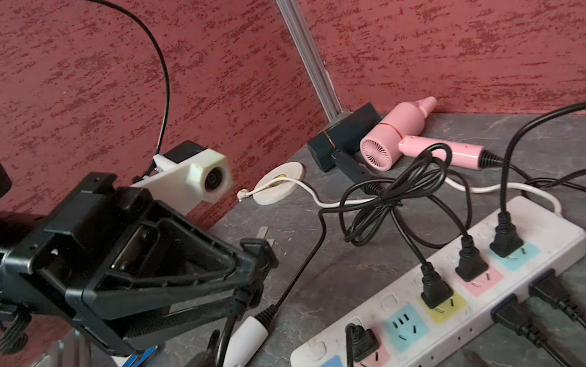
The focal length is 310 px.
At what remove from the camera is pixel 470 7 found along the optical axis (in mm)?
451

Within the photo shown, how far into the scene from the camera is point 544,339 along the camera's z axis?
0.701ft

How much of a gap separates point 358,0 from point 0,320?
65.9cm

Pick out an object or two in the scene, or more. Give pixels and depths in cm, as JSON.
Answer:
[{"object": "long white power strip", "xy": [555, 237], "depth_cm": 25.5}]

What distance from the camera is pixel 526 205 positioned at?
296mm

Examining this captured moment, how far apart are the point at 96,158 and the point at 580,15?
79.2 centimetres

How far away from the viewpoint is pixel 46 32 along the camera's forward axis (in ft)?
1.86

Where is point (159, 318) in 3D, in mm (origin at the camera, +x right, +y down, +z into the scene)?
(-77, 75, 192)

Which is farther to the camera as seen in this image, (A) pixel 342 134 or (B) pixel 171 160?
(A) pixel 342 134

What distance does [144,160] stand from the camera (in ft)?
2.19

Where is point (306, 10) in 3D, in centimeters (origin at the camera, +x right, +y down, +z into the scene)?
(3.8, -38.3, 75.0)

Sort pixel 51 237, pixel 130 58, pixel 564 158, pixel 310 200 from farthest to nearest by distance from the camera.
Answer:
pixel 130 58
pixel 310 200
pixel 564 158
pixel 51 237

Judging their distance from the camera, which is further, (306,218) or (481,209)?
(306,218)

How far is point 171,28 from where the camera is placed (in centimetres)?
65.8

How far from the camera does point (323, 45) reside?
77.8 centimetres

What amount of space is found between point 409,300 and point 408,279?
0.02 meters

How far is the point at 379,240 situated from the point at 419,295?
128 mm

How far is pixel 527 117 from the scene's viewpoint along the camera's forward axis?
1.439 feet
